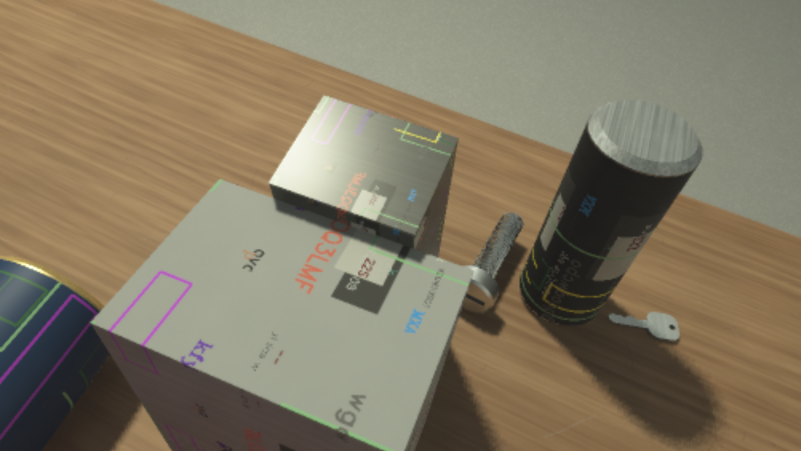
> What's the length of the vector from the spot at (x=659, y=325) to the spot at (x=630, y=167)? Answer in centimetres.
14.6 cm
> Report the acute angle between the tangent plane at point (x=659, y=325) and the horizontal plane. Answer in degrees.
1°
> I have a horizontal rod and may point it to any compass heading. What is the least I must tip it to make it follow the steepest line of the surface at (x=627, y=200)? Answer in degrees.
90°
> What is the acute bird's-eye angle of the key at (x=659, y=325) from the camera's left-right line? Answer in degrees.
8°
